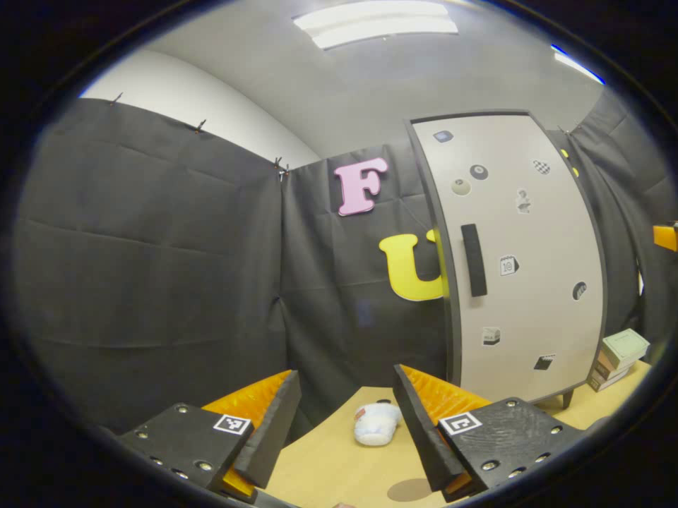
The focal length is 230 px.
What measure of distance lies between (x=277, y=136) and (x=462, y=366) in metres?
2.83

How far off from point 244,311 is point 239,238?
0.40 metres

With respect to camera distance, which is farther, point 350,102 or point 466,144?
point 350,102

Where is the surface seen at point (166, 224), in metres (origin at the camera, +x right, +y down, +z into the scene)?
(-0.697, -0.138, 0.708)

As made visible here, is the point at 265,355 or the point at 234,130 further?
the point at 234,130

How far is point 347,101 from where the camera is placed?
2.10 m

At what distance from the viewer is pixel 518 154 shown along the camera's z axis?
0.38m

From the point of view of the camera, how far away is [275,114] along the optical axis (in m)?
2.25

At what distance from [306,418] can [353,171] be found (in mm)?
1649

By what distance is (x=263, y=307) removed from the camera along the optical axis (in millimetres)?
1046

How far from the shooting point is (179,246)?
751 millimetres

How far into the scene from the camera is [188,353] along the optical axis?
0.64 meters

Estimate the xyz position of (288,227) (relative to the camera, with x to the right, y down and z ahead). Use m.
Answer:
(-0.294, -0.175, 1.281)

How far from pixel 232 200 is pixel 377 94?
7.257ft

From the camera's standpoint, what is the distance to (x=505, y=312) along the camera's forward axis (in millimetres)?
326

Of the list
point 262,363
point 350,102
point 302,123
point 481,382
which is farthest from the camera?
point 302,123

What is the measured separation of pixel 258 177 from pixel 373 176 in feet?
2.32

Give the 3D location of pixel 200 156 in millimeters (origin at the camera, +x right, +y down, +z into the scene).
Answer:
(-720, -572, 901)

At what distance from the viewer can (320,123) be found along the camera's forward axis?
2473 millimetres

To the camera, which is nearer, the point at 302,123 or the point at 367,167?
the point at 367,167

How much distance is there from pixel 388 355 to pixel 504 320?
68.9cm

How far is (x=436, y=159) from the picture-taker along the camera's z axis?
47.0 cm

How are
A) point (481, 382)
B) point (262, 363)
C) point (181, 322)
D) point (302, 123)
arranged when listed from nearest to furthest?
point (481, 382), point (181, 322), point (262, 363), point (302, 123)
